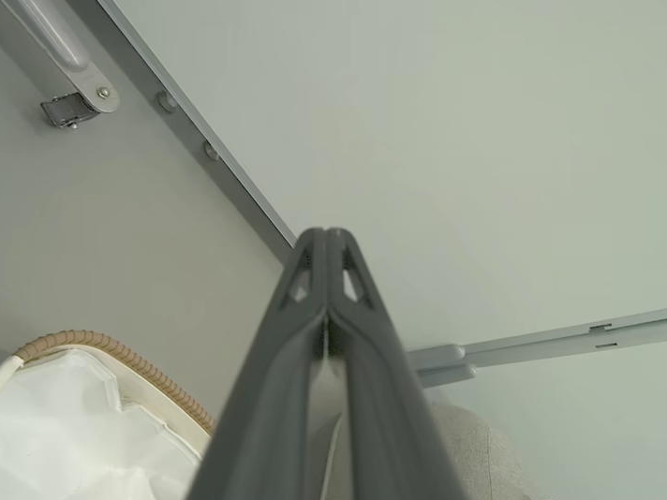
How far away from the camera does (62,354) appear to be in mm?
356

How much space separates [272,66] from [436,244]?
1.237 feet

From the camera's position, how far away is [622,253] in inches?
27.54

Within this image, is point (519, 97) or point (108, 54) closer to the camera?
point (519, 97)

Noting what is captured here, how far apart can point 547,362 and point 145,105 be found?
0.855 m

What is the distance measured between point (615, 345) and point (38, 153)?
952 millimetres

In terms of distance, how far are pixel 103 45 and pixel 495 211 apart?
2.055ft

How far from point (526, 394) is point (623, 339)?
0.238 metres

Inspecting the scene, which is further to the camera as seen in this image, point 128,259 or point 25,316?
point 128,259

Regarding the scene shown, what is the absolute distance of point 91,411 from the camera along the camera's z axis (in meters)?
0.416

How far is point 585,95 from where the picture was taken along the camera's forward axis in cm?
54.5

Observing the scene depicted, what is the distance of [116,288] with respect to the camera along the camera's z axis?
558 mm

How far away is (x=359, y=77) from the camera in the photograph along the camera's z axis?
1.888 ft

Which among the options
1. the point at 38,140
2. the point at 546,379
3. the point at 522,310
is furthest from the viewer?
the point at 546,379

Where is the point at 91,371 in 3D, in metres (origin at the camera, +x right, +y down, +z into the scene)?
(-0.206, 0.104, 0.385)

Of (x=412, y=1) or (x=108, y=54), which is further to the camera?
(x=108, y=54)

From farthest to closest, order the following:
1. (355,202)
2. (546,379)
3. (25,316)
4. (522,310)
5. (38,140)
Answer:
(546,379) → (522,310) → (355,202) → (38,140) → (25,316)

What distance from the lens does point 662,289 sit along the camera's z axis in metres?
0.735

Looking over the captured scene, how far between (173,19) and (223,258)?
1.188 feet

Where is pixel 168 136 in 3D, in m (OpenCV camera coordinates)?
(-0.260, -0.180, 0.697)

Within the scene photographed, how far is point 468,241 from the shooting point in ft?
2.400

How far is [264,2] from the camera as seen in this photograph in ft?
1.729

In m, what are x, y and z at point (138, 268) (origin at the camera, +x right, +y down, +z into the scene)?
(-0.258, 0.024, 0.594)
